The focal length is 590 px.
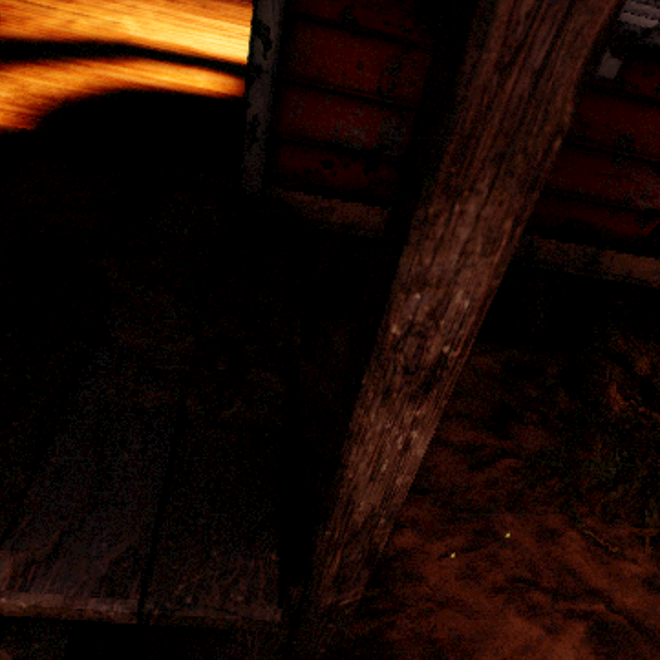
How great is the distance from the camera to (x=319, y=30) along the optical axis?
7.64 ft

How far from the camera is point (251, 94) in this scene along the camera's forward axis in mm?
2315

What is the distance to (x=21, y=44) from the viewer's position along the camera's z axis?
347 centimetres

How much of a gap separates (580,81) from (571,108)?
3cm

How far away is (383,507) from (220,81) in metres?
3.33

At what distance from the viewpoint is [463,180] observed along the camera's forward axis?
2.31 ft

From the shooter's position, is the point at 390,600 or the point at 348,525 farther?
the point at 390,600

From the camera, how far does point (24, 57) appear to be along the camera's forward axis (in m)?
3.31

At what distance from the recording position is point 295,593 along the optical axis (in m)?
1.12

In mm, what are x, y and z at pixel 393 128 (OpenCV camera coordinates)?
(266, -799, 2526)

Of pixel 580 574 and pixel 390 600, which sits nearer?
pixel 390 600

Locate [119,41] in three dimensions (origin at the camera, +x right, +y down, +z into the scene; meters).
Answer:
(-1.31, -1.77, 3.96)

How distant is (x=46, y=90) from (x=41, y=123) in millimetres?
364

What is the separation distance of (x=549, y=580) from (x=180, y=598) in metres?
1.46

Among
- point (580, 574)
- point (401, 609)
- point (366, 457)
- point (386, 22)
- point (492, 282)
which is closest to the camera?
point (492, 282)

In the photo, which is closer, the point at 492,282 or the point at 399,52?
the point at 492,282

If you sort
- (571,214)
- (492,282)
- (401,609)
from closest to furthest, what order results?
(492,282) < (401,609) < (571,214)

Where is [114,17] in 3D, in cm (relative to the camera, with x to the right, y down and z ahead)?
(-151, -214, 445)

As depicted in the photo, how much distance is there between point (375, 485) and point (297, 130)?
1.86 metres

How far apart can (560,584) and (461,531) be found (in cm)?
38

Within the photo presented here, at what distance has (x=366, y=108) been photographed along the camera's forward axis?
97.7 inches

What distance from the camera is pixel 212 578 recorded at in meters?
1.05

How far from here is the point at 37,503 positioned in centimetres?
111
